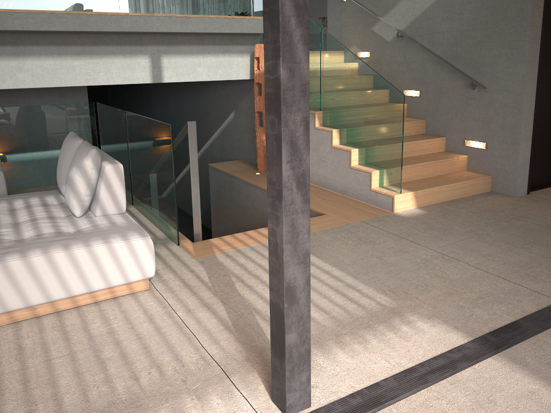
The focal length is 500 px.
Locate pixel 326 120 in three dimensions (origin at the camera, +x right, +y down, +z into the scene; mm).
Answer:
(579, -975, 5585)

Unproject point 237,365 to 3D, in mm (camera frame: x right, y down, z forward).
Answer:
(-184, 768, 2489)

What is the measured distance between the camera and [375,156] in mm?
4985

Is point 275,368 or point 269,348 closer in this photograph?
point 275,368

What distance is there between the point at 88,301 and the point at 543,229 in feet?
11.8

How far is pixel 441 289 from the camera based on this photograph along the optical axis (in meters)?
3.22

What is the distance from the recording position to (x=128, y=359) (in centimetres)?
256

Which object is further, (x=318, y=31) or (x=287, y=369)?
(x=318, y=31)

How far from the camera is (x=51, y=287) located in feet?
9.57

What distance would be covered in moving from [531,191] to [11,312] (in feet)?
16.4

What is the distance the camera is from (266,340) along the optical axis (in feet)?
8.85

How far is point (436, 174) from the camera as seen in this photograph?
5411 mm

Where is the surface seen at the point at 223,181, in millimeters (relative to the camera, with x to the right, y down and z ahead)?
(-710, -344, 6782)

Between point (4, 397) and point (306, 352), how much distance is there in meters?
1.37

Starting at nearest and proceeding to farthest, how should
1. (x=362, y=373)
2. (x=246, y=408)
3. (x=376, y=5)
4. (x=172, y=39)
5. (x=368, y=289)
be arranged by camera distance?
(x=246, y=408)
(x=362, y=373)
(x=368, y=289)
(x=172, y=39)
(x=376, y=5)

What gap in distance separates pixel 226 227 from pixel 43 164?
244 cm

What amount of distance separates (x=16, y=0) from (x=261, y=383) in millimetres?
4569

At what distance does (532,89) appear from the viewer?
4938mm

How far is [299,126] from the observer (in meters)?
1.83

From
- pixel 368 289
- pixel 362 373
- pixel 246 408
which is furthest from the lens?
pixel 368 289

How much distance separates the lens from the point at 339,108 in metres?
5.35

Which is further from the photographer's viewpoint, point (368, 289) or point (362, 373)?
point (368, 289)

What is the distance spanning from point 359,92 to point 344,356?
10.4 ft
